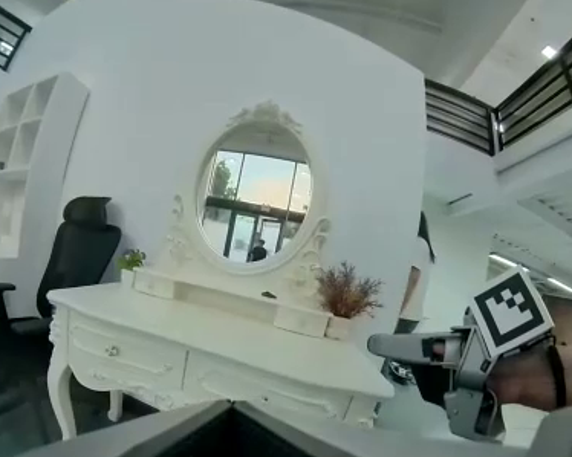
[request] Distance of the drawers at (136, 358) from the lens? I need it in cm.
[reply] Depth: 43.1 centimeters.
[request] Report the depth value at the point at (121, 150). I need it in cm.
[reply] That's 103.8 centimeters.
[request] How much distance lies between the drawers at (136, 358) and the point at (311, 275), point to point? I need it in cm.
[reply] roughly 64.6 centimeters
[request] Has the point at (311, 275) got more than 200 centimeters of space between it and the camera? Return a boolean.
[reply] False
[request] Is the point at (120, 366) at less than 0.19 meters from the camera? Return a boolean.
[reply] False
